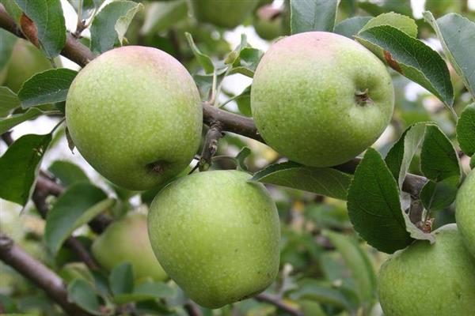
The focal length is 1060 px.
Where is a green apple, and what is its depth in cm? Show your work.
Position in the image: (321, 98)
Opposite edges: (251, 90), (392, 107)
Size in the image = √((392 - 251)² + (107 - 90)²) = 142 px
True size ≈ 7.4 cm
Distance = focal length × true size / size in the image = 1060 × 7.4 / 142 = 55.2 cm
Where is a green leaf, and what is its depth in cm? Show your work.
Position in the image: (377, 205)
Opposite edges: (367, 149), (389, 253)
Size in the image = √((389 - 367)² + (253 - 149)²) = 106 px
True size ≈ 5.5 cm
Distance = focal length × true size / size in the image = 1060 × 5.5 / 106 = 55.0 cm
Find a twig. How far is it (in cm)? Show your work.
Position in the image: (210, 145)
Opposite edges: (202, 171), (218, 121)
Size in the image = √((218 - 202)² + (171 - 121)²) = 52 px
True size ≈ 3.0 cm
Distance = focal length × true size / size in the image = 1060 × 3.0 / 52 = 61.2 cm
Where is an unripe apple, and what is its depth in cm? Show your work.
Position in the image: (135, 115)
Opposite edges: (107, 52), (162, 182)
Size in the image = √((162 - 107)² + (182 - 52)²) = 141 px
True size ≈ 7.5 cm
Distance = focal length × true size / size in the image = 1060 × 7.5 / 141 = 56.4 cm
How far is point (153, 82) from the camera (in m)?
0.56
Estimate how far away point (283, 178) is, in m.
0.57
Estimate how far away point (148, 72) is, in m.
0.57
